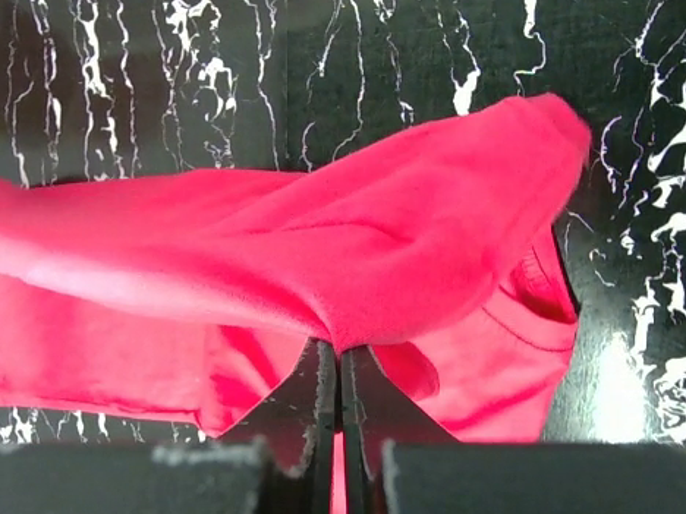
Are the camera and the spot at pixel (635, 56) separated by more than 6.9 inches?
yep
depth of the spot at pixel (56, 349)
[inches]
It's roughly 21.2 inches from the lens.
Is it the spot at pixel (84, 47) or the spot at pixel (632, 298) that's closer to the camera?
The spot at pixel (632, 298), I think.
Along the viewing direction, how far away is the spot at pixel (636, 95) in inches?
Maybe 11.8 inches.
